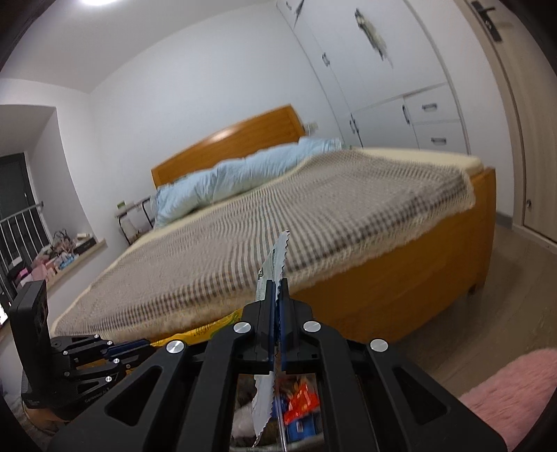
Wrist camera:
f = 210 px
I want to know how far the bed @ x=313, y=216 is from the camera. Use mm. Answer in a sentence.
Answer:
The z-distance from the camera to the bed @ x=313, y=216 is 459mm.
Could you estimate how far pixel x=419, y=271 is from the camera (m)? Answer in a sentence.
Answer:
The depth of pixel x=419, y=271 is 0.385m.
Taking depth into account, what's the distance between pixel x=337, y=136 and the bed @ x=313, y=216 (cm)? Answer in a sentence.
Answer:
In the real scene, pixel x=337, y=136 and the bed @ x=313, y=216 are separated by 220.7cm, point to point.
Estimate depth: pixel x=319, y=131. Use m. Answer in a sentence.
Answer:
Pixel x=319, y=131 has a depth from the camera of 2.254m.
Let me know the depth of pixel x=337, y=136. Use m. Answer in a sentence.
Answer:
The camera is separated from pixel x=337, y=136 by 2.286m.
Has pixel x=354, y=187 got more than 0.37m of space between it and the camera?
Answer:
Yes.
